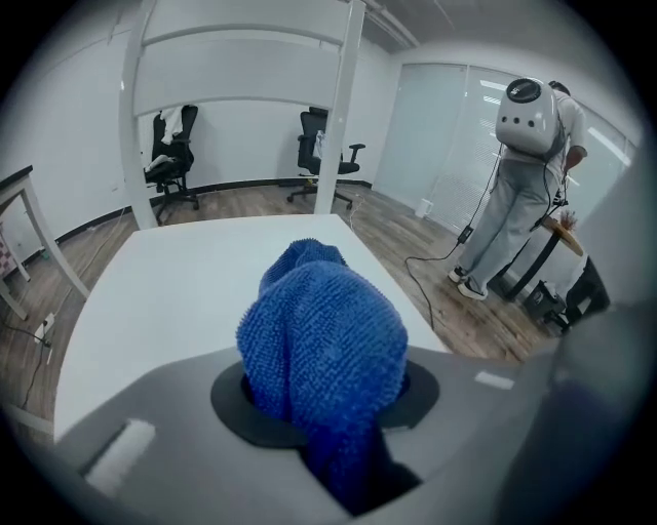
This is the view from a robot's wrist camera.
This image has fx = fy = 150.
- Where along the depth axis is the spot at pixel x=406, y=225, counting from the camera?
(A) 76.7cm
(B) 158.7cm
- (B) 158.7cm
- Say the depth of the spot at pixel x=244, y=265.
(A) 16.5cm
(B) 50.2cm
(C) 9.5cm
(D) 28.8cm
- (A) 16.5cm
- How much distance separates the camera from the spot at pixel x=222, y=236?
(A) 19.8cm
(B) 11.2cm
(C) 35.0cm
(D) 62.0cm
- (A) 19.8cm
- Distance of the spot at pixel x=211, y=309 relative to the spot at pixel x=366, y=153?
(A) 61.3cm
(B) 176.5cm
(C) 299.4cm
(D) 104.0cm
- (C) 299.4cm
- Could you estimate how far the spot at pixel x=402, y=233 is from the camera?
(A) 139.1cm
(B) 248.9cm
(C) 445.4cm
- (A) 139.1cm
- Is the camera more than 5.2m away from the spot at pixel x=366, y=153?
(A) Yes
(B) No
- (B) No
